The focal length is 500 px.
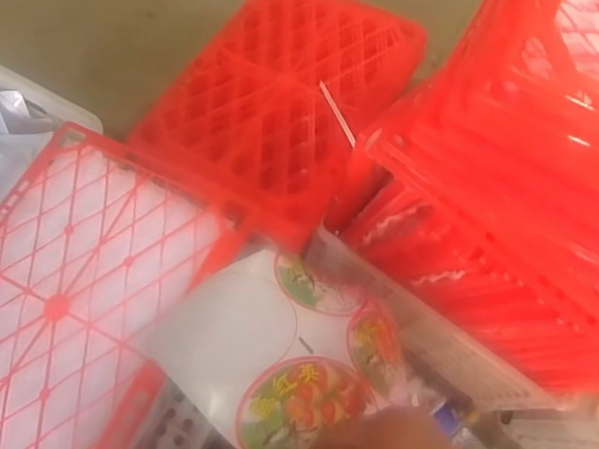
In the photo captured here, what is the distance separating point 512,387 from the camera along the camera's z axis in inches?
31.96

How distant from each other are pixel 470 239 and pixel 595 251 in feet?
0.417

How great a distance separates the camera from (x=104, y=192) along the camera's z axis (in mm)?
590

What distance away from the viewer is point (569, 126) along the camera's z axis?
0.450 metres

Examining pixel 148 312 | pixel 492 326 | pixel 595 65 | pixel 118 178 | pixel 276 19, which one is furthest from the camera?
pixel 276 19

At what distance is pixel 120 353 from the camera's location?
1.717ft

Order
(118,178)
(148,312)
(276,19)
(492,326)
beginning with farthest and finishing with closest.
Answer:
(276,19) > (492,326) > (118,178) > (148,312)

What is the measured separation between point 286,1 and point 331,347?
626 millimetres

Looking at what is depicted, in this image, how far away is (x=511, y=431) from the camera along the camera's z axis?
96.9 cm

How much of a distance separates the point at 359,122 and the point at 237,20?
10.79 inches

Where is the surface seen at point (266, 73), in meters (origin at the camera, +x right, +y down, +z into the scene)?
(-0.054, -0.236, 0.785)

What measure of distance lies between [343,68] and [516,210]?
1.201 ft

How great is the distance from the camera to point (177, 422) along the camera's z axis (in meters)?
0.656

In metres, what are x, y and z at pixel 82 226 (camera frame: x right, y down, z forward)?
(-0.259, 0.003, 0.575)

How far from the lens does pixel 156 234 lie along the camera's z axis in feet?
1.856

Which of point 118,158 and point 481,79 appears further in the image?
point 118,158

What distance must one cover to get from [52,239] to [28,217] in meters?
0.045

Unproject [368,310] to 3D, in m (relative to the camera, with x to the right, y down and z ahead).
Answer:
(0.082, 0.106, 0.607)

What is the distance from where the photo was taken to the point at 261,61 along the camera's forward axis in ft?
2.631

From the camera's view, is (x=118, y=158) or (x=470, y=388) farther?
(x=470, y=388)

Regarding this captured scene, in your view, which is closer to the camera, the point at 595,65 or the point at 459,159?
the point at 595,65

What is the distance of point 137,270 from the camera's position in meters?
0.549

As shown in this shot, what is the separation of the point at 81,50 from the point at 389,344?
1.180 m
